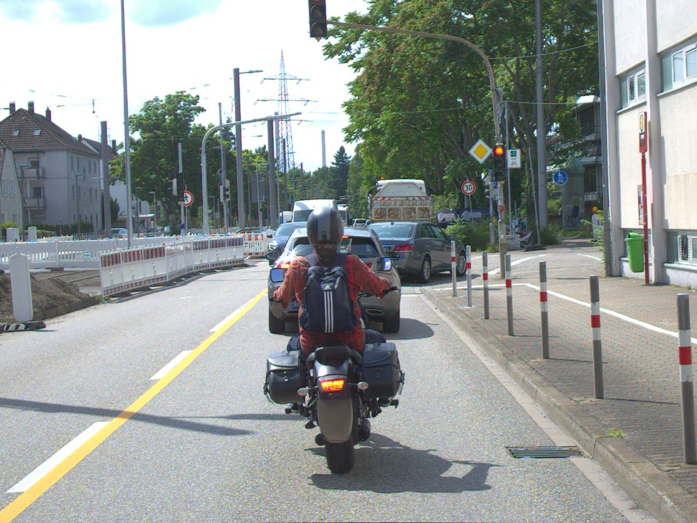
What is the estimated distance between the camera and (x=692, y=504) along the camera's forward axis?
7.60m

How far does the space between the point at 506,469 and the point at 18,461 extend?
10.8 feet

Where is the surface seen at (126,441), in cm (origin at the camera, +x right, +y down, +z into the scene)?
(-159, 128, 1071)

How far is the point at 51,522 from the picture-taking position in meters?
7.89

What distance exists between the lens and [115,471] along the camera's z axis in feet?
30.9

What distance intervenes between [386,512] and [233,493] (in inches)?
40.7

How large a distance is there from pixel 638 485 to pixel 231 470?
2.57 m

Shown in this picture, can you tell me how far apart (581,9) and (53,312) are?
4847 cm

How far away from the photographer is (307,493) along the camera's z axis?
8.66 meters

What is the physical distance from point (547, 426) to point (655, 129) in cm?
1716

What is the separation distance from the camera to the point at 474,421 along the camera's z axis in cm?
1169

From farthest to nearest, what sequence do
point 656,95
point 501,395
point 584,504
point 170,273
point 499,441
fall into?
1. point 170,273
2. point 656,95
3. point 501,395
4. point 499,441
5. point 584,504

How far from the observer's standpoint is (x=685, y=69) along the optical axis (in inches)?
1038

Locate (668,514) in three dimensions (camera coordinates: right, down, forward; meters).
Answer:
(1.65, 1.30, 7.69)

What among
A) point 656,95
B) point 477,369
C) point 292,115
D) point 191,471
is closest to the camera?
point 191,471

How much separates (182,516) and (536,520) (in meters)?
1.87

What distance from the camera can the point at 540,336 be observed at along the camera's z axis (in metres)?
17.7

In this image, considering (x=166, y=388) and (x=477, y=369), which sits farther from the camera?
(x=477, y=369)

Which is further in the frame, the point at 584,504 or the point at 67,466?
the point at 67,466

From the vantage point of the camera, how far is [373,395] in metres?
8.61

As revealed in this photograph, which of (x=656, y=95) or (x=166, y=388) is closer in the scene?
(x=166, y=388)

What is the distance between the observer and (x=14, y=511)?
817 centimetres

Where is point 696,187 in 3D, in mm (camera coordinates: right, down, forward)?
(6050, -1281, 25846)
